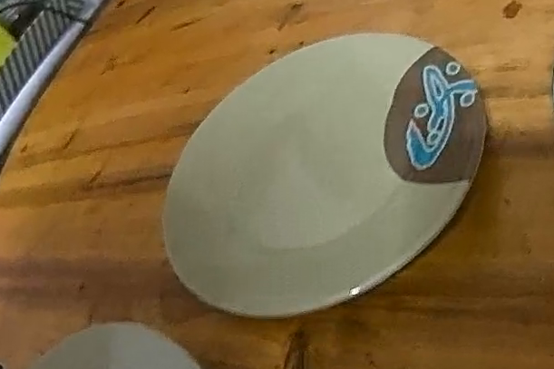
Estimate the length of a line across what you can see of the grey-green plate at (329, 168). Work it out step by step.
True span ≈ 14.8 cm
Edges: (178, 275), (470, 74)
Span in the image = √((470 - 178)² + (275 - 74)²) = 354 px
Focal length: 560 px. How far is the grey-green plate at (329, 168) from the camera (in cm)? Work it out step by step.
Distance = focal length × true span / span in the image = 560 × 14.8 / 354 = 23.4 cm
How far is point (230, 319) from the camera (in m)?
0.231
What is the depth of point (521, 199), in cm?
20.0
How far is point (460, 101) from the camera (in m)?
0.212
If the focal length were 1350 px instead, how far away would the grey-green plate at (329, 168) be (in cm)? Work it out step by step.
Distance = focal length × true span / span in the image = 1350 × 14.8 / 354 = 56.4 cm
